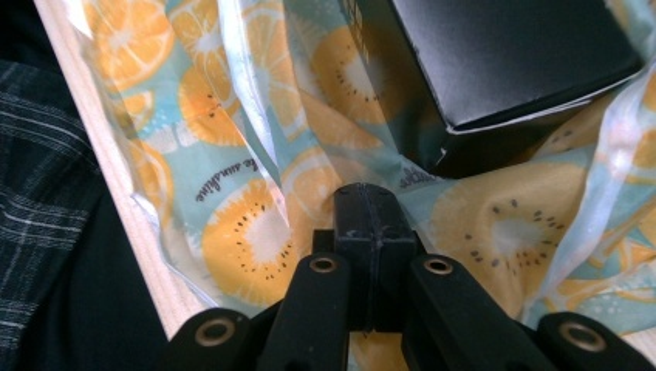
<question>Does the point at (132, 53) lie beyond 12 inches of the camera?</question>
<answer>No</answer>
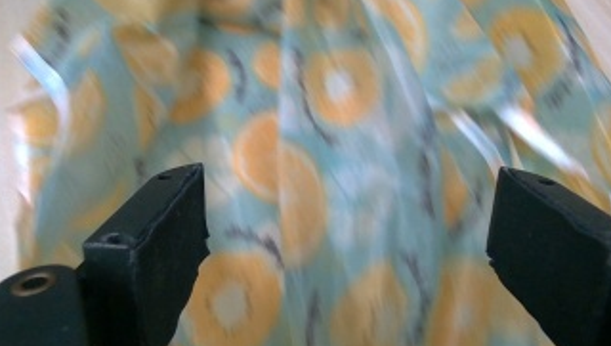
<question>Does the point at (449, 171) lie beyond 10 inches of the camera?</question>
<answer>No</answer>
